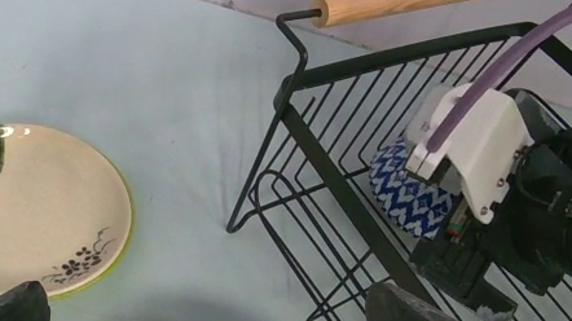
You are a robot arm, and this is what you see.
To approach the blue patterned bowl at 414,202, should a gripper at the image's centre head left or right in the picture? Right
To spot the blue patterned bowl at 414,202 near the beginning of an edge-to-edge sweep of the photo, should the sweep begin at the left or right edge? Right
